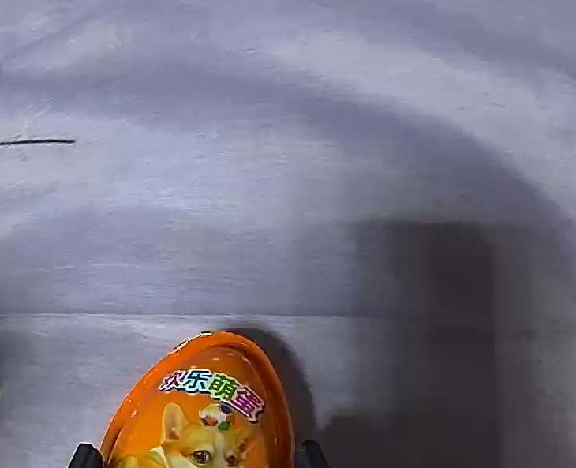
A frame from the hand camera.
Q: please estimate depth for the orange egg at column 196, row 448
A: ~98 mm
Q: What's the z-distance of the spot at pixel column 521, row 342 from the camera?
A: ~141 mm
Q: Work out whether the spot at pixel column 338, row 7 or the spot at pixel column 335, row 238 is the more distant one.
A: the spot at pixel column 338, row 7
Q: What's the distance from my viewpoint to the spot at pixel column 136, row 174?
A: ~172 mm
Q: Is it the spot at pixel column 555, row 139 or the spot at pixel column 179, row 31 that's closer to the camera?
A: the spot at pixel column 555, row 139
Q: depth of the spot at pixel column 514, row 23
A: ~188 mm
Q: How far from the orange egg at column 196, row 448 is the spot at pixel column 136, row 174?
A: ~108 mm
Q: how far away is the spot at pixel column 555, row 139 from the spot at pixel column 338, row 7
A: ~104 mm
